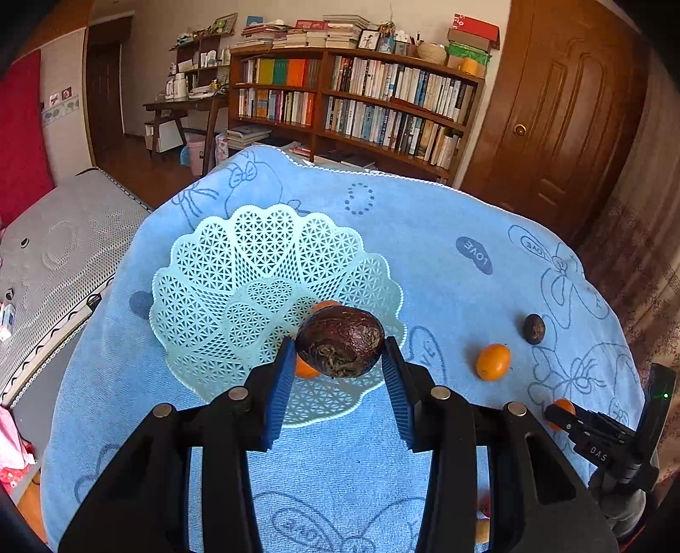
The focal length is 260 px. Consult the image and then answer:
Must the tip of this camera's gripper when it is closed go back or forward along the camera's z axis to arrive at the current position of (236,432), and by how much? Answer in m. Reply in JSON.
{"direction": "back", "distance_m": 0.072}

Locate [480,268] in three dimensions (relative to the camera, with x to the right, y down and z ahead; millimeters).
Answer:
(218, -16, 358)

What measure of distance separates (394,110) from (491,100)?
541mm

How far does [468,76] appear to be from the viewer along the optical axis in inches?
30.61

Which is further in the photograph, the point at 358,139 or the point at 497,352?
the point at 358,139

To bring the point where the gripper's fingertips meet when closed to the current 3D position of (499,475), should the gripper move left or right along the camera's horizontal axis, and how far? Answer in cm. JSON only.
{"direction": "right", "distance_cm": 4.5}

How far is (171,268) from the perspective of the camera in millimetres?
196

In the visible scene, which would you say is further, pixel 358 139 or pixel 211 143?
pixel 211 143

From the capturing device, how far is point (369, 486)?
0.157 metres

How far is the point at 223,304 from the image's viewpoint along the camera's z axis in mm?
242

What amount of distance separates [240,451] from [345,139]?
59.84 inches

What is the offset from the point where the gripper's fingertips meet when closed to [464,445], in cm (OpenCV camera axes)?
(3.2, 0.7, -8.0)

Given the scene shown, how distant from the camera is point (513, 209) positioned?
47.53 inches

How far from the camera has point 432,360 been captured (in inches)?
9.70

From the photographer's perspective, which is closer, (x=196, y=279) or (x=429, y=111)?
(x=196, y=279)

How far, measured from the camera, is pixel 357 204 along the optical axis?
0.407 meters

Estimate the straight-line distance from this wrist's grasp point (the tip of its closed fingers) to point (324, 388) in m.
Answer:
0.077

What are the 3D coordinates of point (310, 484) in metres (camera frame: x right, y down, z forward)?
(-0.021, 0.157, 0.155)

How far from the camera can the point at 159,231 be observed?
0.770 feet

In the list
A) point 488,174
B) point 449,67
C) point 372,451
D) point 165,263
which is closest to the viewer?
point 372,451

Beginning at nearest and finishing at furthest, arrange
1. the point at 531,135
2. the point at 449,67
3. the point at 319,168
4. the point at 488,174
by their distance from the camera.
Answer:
the point at 319,168 → the point at 449,67 → the point at 531,135 → the point at 488,174

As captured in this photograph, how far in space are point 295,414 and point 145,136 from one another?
3.504 m

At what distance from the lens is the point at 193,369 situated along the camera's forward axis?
0.165 meters

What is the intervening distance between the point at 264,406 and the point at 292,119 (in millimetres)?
1762

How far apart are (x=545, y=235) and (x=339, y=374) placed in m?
0.610

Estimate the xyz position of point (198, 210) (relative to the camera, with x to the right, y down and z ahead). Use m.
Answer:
(-0.160, -0.079, 0.265)

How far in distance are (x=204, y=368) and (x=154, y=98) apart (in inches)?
159.07
